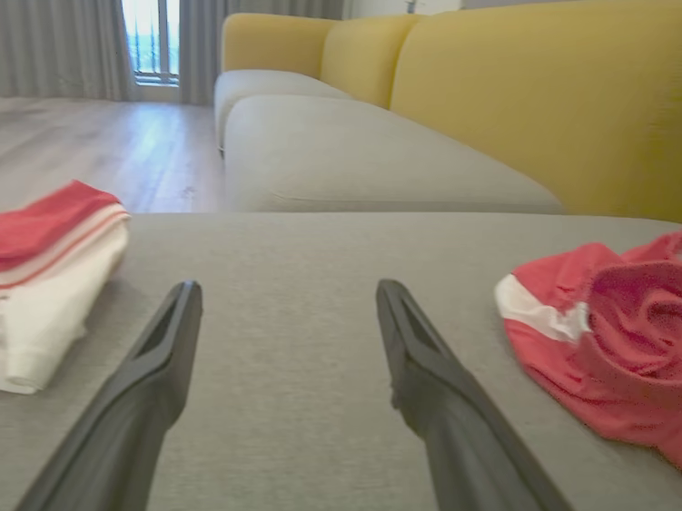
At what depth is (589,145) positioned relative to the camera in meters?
0.837

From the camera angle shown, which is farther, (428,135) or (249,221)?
(428,135)

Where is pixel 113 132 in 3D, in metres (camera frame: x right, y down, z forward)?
(-1.284, -0.702, 2.370)

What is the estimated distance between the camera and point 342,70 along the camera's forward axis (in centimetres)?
227.3

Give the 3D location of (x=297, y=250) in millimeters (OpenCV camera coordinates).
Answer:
(-38, -5, 386)

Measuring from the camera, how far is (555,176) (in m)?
0.913

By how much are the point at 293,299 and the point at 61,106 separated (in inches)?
133.41

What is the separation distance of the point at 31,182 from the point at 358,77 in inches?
56.44

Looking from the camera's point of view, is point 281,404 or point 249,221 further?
point 249,221

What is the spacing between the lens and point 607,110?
31.74 inches

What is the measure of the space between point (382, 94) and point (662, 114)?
1.190 m

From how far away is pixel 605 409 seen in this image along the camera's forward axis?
246mm

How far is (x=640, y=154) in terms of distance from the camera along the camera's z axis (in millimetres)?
768

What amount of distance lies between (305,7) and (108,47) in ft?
5.085

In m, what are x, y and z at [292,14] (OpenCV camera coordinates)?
(-0.375, -1.884, 3.427)

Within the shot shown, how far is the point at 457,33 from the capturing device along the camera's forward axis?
1.306 meters

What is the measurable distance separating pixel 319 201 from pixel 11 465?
1.824 ft

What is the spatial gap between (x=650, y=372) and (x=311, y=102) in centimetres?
133.1

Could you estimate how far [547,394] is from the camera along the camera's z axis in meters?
0.266

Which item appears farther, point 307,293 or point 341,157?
point 341,157

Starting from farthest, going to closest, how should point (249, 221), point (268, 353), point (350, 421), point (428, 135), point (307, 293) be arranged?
point (428, 135) → point (249, 221) → point (307, 293) → point (268, 353) → point (350, 421)

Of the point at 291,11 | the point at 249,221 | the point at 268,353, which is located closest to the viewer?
the point at 268,353

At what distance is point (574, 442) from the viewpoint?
0.788 feet
